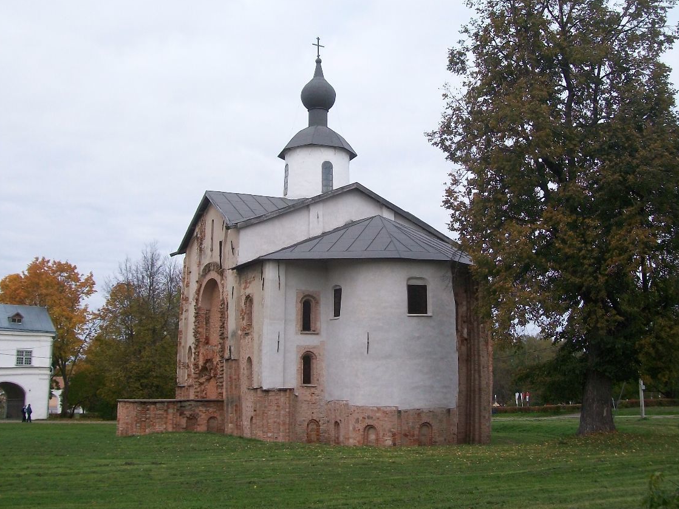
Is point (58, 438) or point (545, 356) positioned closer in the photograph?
point (58, 438)

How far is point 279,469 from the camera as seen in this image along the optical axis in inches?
540

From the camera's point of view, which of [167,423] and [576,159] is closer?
[576,159]

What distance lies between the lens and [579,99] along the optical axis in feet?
61.2

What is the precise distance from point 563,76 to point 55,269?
41533 mm

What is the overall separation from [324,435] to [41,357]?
3074 centimetres

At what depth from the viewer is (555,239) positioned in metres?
17.0

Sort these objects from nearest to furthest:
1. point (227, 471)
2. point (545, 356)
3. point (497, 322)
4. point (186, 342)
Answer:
point (227, 471)
point (497, 322)
point (186, 342)
point (545, 356)

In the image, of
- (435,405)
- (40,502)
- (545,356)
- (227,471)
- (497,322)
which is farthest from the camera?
(545,356)

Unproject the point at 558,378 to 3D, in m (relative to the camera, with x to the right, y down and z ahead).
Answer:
(6.00, 3.41, 19.61)

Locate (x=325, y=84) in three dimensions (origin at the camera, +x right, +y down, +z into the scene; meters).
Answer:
(-0.64, -7.56, 31.98)

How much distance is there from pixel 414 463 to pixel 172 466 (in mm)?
4880

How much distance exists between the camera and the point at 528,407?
4615 cm

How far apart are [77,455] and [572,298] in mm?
12456

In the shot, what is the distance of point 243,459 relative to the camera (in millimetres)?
15768

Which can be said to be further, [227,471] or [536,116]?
[536,116]

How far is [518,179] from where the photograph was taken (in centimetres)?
1777

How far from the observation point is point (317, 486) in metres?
11.2

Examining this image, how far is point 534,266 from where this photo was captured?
56.5 feet

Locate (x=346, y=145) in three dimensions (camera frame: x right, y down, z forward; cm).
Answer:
(30, -473, 3116)

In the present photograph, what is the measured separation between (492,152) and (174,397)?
2688 centimetres

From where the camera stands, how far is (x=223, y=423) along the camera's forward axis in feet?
88.4

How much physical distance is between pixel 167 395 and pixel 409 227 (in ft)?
65.3
